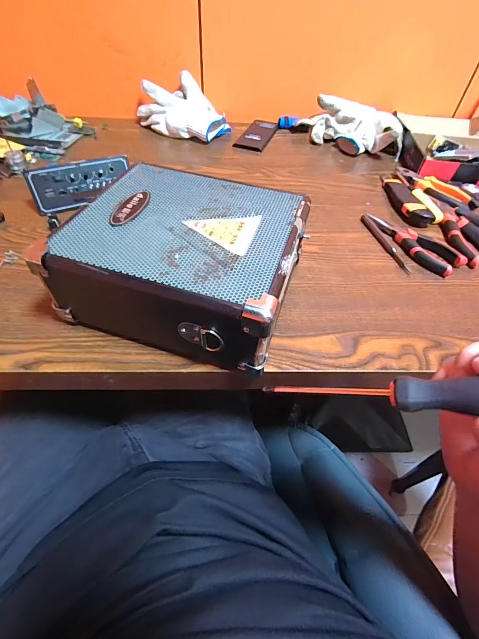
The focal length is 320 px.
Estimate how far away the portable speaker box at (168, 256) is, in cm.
36.9
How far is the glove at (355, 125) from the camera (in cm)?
69.1
